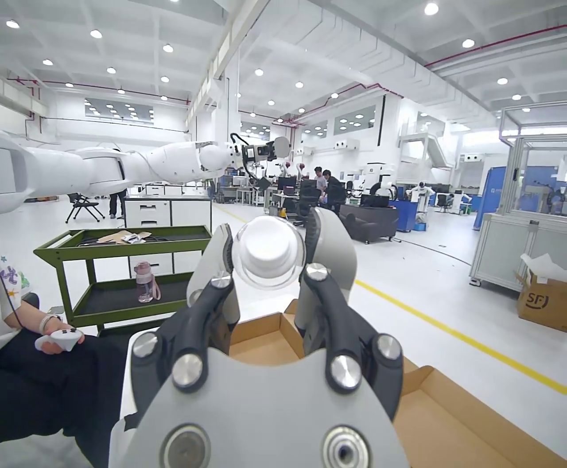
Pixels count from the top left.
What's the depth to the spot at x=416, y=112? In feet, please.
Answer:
about 18.4 ft
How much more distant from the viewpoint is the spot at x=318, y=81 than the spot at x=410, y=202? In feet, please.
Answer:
about 3.6 ft
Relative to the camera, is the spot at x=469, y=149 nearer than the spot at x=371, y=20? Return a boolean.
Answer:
false
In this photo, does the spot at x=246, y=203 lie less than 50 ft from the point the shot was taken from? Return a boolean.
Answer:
true
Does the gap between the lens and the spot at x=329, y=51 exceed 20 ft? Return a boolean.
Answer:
false
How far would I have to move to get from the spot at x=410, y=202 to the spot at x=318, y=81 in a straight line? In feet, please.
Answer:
about 11.9 ft
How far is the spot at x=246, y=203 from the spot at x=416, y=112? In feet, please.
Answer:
about 18.0 ft
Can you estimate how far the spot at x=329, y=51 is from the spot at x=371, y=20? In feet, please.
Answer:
about 2.5 ft
